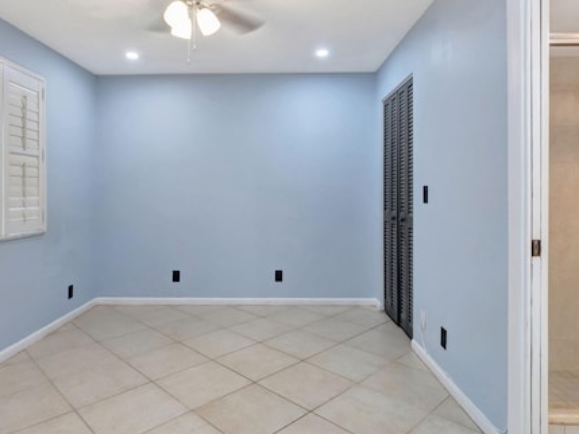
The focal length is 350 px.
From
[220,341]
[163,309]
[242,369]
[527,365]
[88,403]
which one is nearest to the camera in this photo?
[527,365]

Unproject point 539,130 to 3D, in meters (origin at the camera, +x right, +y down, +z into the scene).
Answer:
(1.04, -0.37, 1.50)

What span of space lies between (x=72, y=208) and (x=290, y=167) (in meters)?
2.20

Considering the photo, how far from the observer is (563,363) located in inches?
102

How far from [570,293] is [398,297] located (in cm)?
121

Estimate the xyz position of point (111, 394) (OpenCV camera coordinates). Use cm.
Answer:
(-107, 105, 208)

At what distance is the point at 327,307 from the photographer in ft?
12.3

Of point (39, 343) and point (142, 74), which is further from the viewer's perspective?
point (142, 74)

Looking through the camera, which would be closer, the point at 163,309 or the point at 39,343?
the point at 39,343

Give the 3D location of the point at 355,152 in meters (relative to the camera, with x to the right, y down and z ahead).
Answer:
(0.69, -0.69, 3.74)

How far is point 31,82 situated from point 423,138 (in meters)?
3.05

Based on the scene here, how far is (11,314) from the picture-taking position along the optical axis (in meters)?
2.54

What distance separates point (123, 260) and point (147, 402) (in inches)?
82.8

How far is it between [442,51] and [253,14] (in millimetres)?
1277

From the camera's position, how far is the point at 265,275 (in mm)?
3807

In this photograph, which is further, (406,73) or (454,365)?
(406,73)

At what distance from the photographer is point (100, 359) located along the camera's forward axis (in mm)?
2521

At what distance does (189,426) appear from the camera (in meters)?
1.80

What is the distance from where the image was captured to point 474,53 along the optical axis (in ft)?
6.03

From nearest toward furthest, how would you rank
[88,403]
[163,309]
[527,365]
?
[527,365] < [88,403] < [163,309]

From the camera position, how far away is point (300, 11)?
2.38 m

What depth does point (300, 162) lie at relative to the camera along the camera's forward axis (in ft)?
12.3

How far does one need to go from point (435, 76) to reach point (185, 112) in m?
2.49
